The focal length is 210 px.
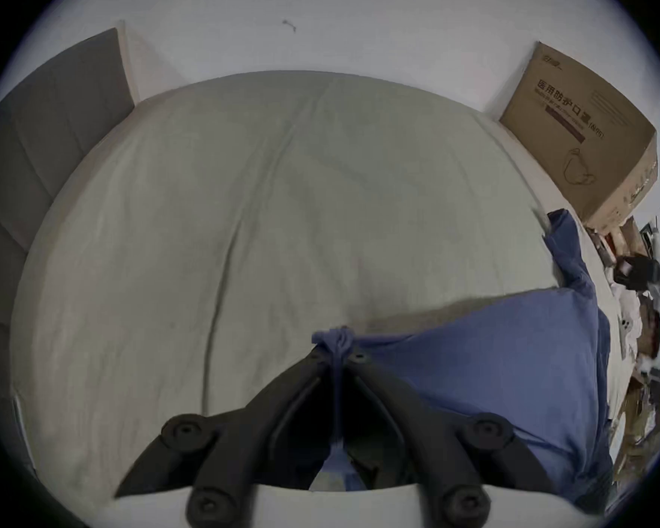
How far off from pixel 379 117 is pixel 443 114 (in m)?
0.251

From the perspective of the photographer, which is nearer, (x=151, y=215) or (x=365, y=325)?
(x=365, y=325)

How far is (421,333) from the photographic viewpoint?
0.148 m

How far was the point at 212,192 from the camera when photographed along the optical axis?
19.2 centimetres

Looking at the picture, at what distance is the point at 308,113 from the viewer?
29.5 centimetres

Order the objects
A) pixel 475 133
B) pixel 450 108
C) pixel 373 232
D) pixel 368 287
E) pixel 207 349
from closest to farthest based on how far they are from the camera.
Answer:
pixel 207 349
pixel 368 287
pixel 373 232
pixel 475 133
pixel 450 108

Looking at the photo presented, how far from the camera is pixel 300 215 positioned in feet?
0.615

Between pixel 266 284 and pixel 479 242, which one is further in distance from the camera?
pixel 479 242

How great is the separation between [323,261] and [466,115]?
710 mm

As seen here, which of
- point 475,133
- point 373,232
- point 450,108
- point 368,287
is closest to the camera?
point 368,287

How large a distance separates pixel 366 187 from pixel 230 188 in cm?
14.3

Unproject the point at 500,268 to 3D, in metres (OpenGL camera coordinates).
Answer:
(0.189, -0.007, -0.187)

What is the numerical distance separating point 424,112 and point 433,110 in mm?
67

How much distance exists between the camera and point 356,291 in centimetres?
15.9

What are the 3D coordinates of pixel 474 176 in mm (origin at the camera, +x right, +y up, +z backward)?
(229, 137, -268)

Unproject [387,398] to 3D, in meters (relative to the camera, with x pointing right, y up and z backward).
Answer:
(0.020, -0.048, -0.064)

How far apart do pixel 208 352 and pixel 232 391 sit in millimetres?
32

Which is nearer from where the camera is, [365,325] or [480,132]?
[365,325]

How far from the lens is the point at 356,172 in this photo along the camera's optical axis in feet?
0.743

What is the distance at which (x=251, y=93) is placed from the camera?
34.0 centimetres

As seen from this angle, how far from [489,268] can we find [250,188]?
26.4 cm

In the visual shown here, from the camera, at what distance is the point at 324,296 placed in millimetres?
155

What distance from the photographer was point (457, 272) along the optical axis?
0.178 meters
